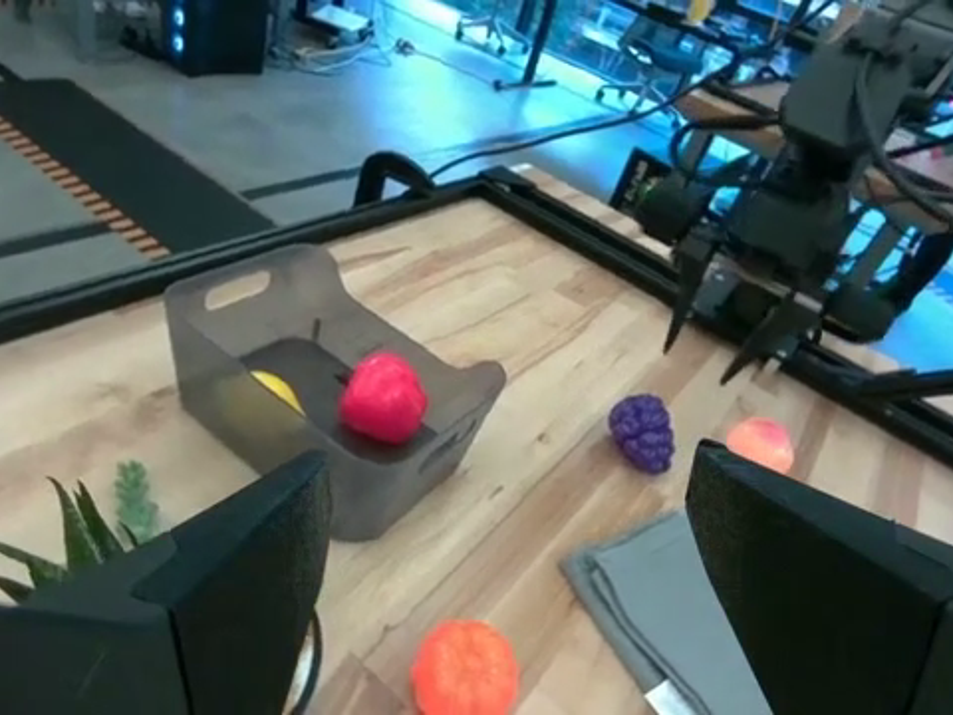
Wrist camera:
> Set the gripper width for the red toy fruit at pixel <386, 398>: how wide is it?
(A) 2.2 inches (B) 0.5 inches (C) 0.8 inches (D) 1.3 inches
A
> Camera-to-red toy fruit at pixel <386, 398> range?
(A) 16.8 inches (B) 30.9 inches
A
